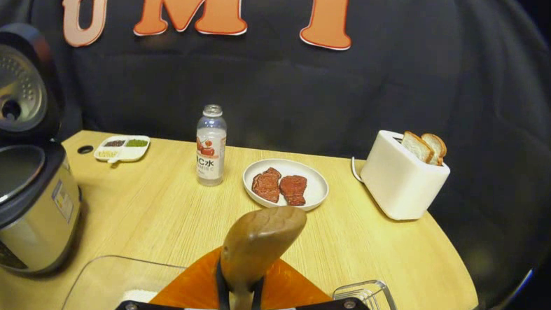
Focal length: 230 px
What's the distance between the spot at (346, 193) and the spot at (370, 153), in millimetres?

149 mm

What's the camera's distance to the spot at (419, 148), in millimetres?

445 mm

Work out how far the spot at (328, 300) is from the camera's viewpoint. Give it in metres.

0.081 m

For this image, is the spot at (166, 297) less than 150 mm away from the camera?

yes

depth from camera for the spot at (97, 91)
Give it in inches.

24.4 in

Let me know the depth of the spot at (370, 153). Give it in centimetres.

60.0 cm

